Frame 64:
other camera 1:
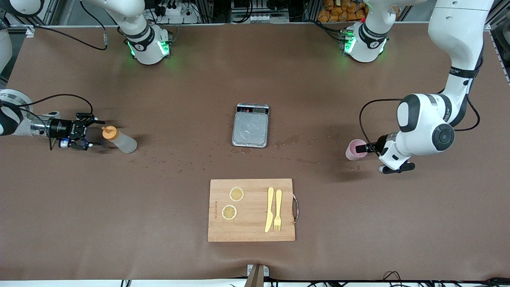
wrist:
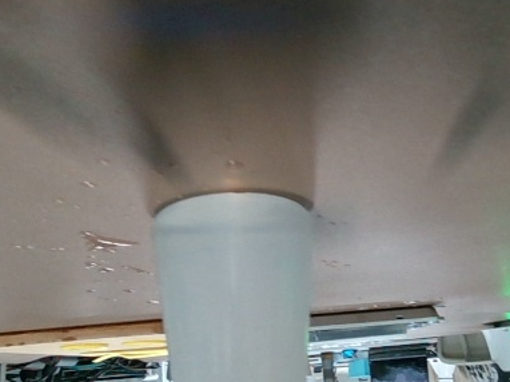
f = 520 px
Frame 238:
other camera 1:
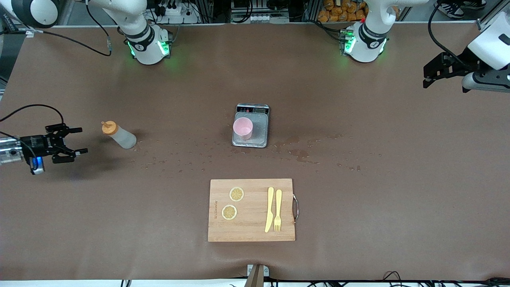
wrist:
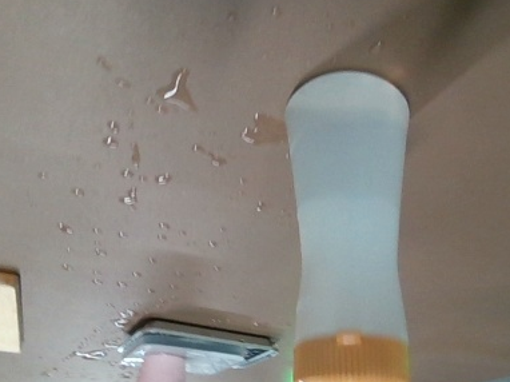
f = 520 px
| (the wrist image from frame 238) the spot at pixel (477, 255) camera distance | 18in |
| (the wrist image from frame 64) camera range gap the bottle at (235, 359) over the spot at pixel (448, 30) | 3in |
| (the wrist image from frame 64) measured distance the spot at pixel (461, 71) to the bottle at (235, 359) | 5in |
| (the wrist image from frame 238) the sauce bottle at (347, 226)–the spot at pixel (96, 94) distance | 6in |
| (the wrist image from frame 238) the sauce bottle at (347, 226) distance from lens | 9in |
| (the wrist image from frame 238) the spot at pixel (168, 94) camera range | 12in |
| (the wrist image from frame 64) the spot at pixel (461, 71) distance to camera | 5in |
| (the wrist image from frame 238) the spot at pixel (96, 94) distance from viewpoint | 12in |
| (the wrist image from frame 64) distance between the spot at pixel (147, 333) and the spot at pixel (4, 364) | 15in |
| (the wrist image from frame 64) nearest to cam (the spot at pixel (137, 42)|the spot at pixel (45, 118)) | the spot at pixel (137, 42) |
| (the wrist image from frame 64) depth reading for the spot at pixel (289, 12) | 4in |
